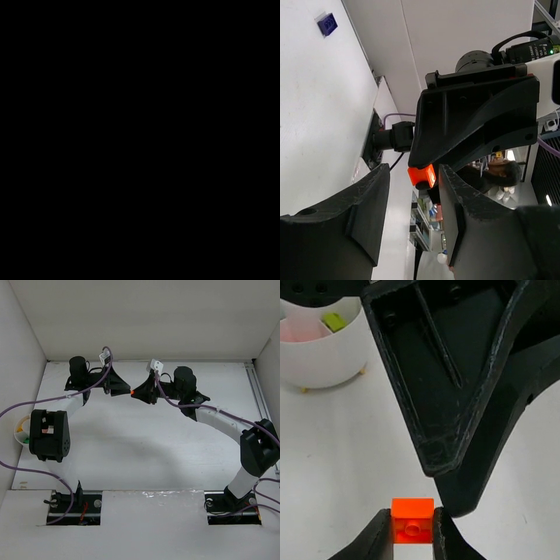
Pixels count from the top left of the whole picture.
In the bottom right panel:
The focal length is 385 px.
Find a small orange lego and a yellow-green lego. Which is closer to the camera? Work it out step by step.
Small orange lego: at (413, 515), depth ~ 13.8 cm
Yellow-green lego: at (330, 323), depth ~ 48.6 cm
Comparison: 13.8 < 48.6
Closer: small orange lego
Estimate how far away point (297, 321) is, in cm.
48.8
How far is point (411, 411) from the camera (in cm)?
14.6
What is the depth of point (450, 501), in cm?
16.7
